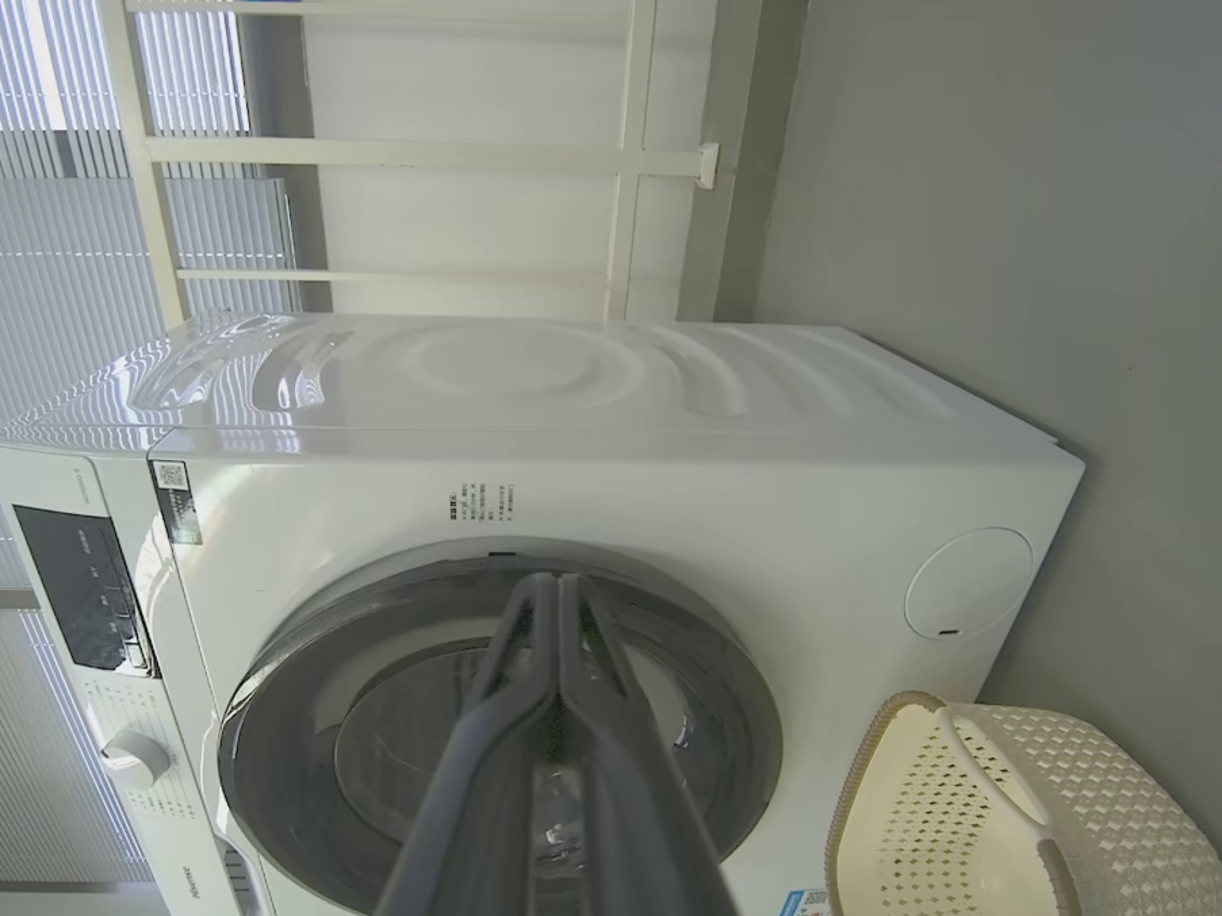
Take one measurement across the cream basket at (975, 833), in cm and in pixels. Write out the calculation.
Actual size ~ 26.9 cm
Edges: (830, 833), (1202, 833)
Size in pixels = 1202 - 830 = 372 px
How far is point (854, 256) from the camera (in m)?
0.806
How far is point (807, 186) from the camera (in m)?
0.913
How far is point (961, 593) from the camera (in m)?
0.506
